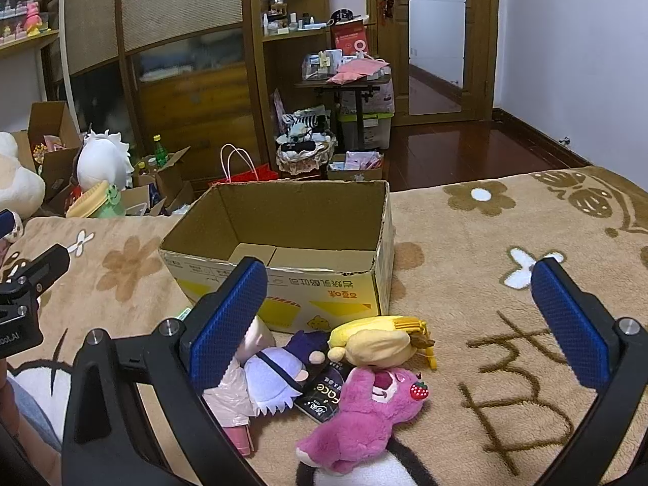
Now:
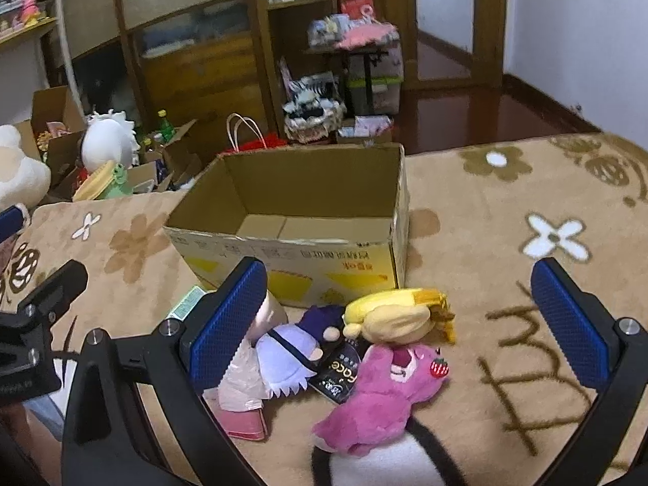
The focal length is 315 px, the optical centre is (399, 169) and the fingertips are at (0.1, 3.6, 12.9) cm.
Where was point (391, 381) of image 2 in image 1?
[373, 401]
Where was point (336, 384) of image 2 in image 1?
[320, 404]
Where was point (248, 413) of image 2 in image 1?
[235, 429]
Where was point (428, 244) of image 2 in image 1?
[412, 275]
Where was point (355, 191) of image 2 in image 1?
[342, 224]
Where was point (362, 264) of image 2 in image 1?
[347, 293]
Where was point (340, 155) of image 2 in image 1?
[328, 188]
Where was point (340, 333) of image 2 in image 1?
[325, 357]
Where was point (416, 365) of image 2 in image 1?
[396, 388]
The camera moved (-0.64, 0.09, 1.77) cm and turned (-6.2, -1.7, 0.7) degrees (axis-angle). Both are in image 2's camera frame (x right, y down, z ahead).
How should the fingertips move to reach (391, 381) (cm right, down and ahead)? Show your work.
In image 1: (373, 401)
Lens distortion: too large to triangulate
Depth by eye ≈ 18.7 cm
Right of the camera ≈ -0.6 cm
Down from the camera ≈ 15.1 cm
From the fingertips = (right, down, depth) - fingertips = (-0.6, 15.1, 18.7) - (0.1, 3.6, 12.9) = (-0.7, 11.5, 5.8) cm
Would closing now pinch that exact spot? no
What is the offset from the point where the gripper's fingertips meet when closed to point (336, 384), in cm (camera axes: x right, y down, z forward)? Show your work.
In image 1: (320, 404)
Lens distortion: too large to triangulate
Depth by eye ≈ 21.2 cm
Right of the camera ≈ -5.2 cm
Down from the camera ≈ 17.7 cm
From the fingertips = (right, down, depth) - fingertips = (-5.2, 17.7, 21.2) - (0.1, 3.6, 12.9) = (-5.3, 14.1, 8.3) cm
Would closing now pinch that exact spot? no
